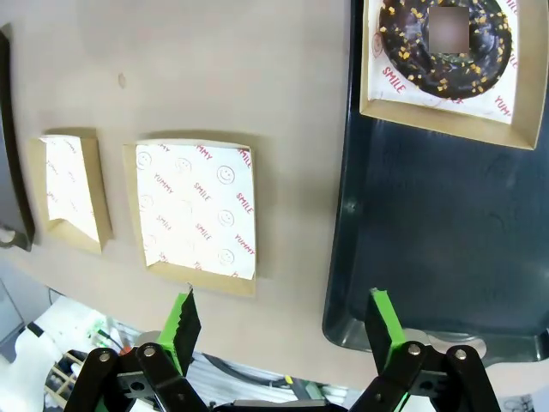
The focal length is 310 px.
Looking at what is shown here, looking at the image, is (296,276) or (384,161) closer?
(384,161)

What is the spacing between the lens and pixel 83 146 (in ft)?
0.94

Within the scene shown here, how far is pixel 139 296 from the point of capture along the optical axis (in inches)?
15.30

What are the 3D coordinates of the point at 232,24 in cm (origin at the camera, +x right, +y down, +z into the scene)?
(-3.8, -15.3, 21.9)

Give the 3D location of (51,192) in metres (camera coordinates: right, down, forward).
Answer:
(-0.329, -0.030, 0.365)

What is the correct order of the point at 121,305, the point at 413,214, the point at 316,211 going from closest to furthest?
the point at 413,214
the point at 316,211
the point at 121,305

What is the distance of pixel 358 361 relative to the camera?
0.33 m

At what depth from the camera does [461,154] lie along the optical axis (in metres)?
0.21

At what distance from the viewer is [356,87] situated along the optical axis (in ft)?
0.63

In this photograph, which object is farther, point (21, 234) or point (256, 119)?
point (21, 234)

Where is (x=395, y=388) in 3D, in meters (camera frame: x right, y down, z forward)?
(0.033, 0.049, 0.073)

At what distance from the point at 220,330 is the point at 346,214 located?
0.23m

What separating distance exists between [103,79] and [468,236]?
0.39 metres

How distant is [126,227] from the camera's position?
34.1 cm

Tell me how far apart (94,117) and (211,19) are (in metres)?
0.17

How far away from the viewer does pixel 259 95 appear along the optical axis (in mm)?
239

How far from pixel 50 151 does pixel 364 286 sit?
0.42 m

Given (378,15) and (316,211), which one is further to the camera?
(316,211)

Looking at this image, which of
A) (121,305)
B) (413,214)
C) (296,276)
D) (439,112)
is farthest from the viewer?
(121,305)

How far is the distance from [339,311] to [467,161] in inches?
7.04

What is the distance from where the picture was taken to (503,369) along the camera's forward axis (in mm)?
277

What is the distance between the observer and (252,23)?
0.21 metres
